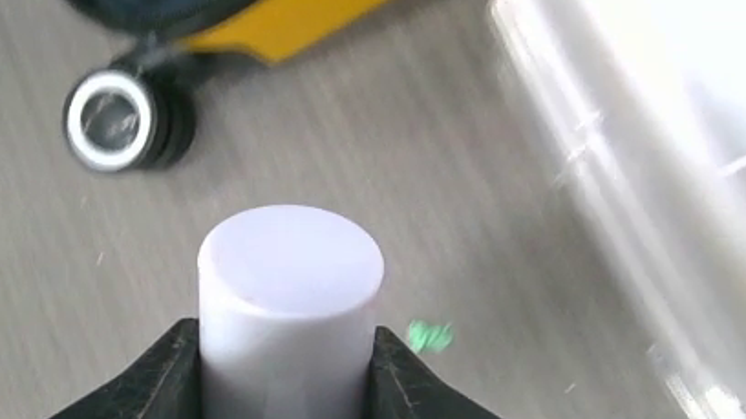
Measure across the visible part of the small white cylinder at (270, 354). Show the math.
Physical span ≈ 2.7 cm
Edge pixels: (202, 354), (370, 354)
Span in the image = 370 - 202 = 168 px
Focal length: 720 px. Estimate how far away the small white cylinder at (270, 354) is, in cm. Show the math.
Depth = focal length × physical span / span in the image = 720 × 2.7 / 168 = 11.6 cm
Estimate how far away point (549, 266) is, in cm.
33.0
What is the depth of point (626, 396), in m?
0.32
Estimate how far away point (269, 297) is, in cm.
10.8
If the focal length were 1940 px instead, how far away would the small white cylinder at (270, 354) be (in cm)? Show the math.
Depth = focal length × physical span / span in the image = 1940 × 2.7 / 168 = 31.2 cm
